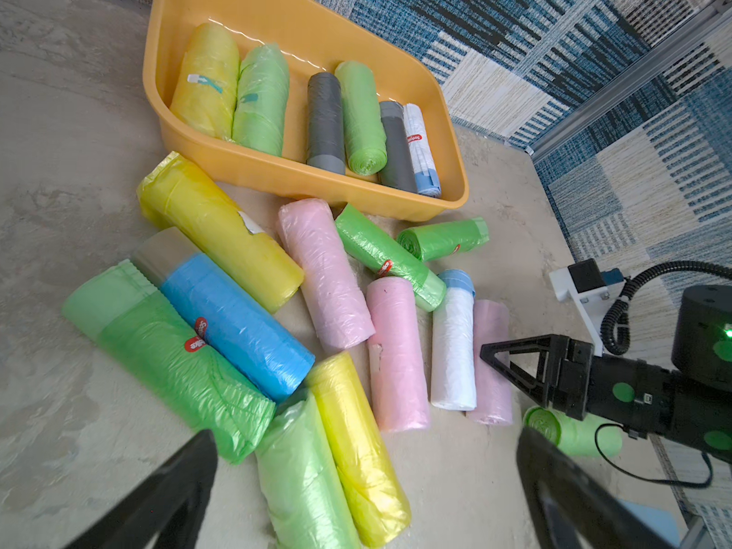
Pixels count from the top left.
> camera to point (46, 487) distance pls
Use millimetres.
181 millimetres
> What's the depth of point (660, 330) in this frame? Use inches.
22.2 inches
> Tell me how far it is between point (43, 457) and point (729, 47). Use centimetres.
94.5 centimetres
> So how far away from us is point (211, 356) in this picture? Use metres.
0.211 metres
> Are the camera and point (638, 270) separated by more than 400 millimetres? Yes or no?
yes
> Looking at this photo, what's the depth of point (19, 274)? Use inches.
8.1 inches
